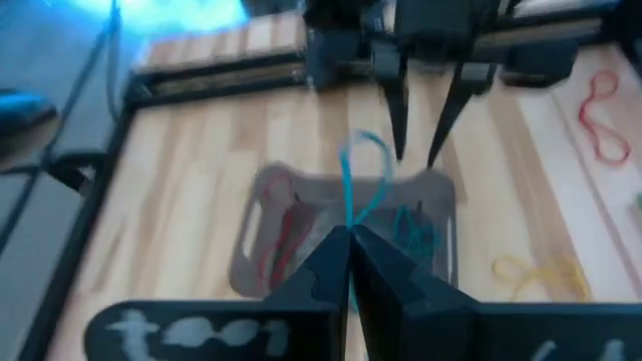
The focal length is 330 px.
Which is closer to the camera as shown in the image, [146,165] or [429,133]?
[429,133]

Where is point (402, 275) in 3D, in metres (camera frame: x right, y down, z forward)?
(0.017, 0.020, 0.070)

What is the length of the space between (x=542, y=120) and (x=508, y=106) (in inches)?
1.70

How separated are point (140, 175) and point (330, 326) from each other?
0.52 metres

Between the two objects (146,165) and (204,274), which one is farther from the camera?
(146,165)

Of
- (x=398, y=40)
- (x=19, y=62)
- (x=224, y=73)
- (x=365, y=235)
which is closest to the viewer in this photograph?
(x=365, y=235)

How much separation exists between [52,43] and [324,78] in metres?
2.92

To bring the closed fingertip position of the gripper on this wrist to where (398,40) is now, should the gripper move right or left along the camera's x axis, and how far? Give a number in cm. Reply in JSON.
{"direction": "right", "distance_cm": 4.9}

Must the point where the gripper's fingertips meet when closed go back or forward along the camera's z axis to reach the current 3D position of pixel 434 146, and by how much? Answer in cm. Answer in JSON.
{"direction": "forward", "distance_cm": 16.4}

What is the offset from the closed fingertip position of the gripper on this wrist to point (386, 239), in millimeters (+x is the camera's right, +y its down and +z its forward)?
(61, 43, 251)

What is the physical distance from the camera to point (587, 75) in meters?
0.42

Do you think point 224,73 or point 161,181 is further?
point 224,73

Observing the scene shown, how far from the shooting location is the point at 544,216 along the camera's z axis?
0.34 m

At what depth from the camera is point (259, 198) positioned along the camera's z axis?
344 mm

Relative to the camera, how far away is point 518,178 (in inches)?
14.52

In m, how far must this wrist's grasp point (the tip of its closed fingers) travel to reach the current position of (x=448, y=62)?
0.21

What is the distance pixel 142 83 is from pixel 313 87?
30.5 centimetres

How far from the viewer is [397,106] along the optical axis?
27.1 cm

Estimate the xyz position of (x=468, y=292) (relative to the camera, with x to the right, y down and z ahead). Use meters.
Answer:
(0.145, 0.108, 0.321)

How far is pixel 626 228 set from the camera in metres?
0.32

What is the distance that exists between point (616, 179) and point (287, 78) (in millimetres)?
434

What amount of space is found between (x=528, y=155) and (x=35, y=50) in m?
3.27

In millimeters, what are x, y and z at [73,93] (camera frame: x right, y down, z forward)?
(-1581, -571, 2037)

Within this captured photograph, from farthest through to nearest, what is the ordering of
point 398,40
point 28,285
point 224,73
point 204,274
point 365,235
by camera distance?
point 28,285 > point 224,73 > point 204,274 > point 398,40 > point 365,235

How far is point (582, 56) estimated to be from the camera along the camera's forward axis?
0.43 meters

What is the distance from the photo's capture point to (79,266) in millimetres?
422

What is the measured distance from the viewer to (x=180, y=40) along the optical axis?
0.62 meters
